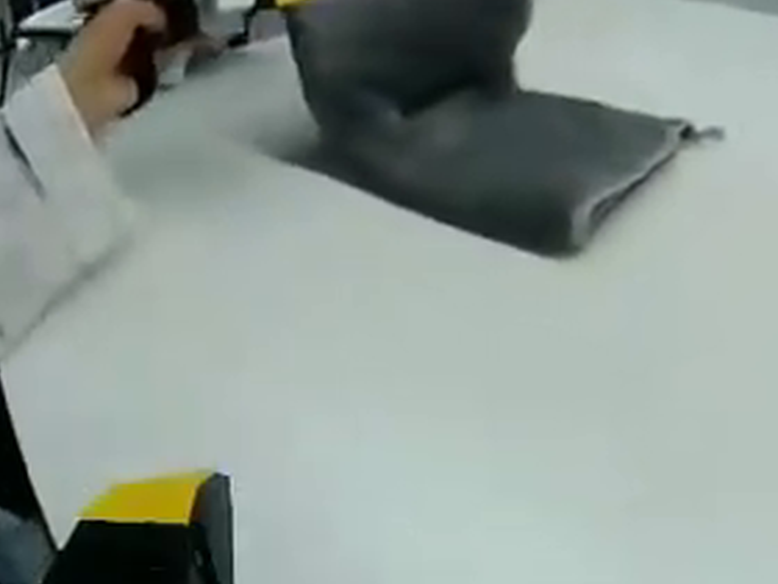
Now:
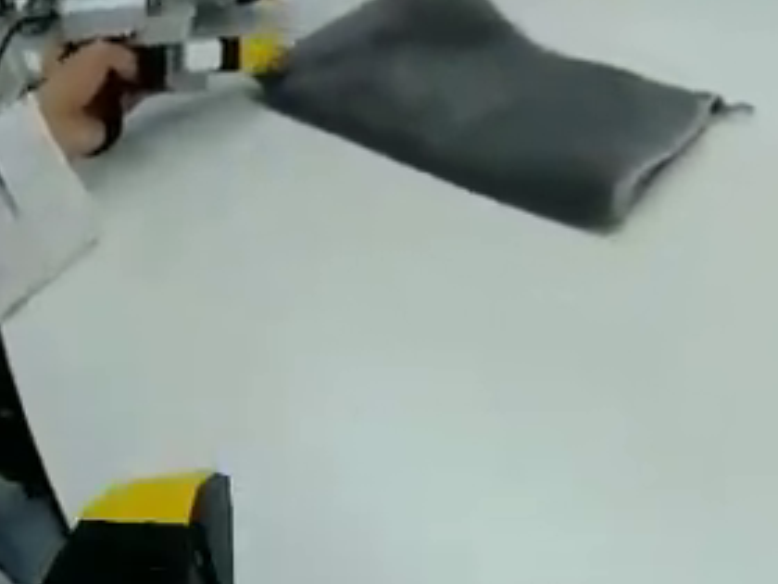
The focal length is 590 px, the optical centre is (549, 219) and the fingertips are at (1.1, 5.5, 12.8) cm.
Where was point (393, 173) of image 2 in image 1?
[373, 208]
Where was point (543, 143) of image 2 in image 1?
[514, 173]
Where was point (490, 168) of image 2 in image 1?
[460, 200]
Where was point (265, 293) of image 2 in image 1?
[250, 320]
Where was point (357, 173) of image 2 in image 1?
[342, 208]
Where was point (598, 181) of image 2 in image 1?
[561, 209]
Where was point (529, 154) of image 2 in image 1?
[499, 185]
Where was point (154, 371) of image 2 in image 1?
[150, 392]
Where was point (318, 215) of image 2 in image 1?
[300, 247]
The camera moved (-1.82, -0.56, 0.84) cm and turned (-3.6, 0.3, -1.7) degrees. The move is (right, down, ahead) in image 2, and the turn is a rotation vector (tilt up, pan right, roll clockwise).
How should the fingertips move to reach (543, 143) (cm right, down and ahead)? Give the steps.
Same point in image 1: (514, 173)
Lens distortion: small
With the camera's turn undone = (514, 173) rotated by (3.6, -0.3, 1.7) degrees = (513, 134)
Parallax in x = 513 - 543 = -30 px
Pixels from centre = 513 - 549 = -36 px
Depth = (focal length * move right - pixels from centre * move ahead) / parallax = (590 * (-1.82) - (-36) * 0.84) / (-30) = (-1073.8 - (-30.24)) / (-30) = -1043.56 / (-30) = 34.8 cm
Right of the camera = (x - centre x) * depth / focal length = (543 - 549) * 34.8 / 590 = -0.4 cm
Down from the camera = (y - centre y) * depth / focal length = (143 - 219) * 34.8 / 590 = -4.5 cm
Offset = (right, down, depth) - fingertips = (-0.4, -4.5, 34.8) - (1.1, 5.5, 12.8) = (-1.5, -10.0, 22.0) cm
Is that point where the fingertips would close? no
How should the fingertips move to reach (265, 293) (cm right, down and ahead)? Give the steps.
Same point in image 1: (250, 320)
Lens distortion: too large to triangulate
Depth ≈ 25.3 cm
Right of the camera ≈ -13.3 cm
Down from the camera ≈ 3.5 cm
Offset = (right, down, depth) - fingertips = (-13.3, 3.5, 25.3) - (1.1, 5.5, 12.8) = (-14.4, -2.0, 12.5) cm
Is that point where the fingertips would close? no
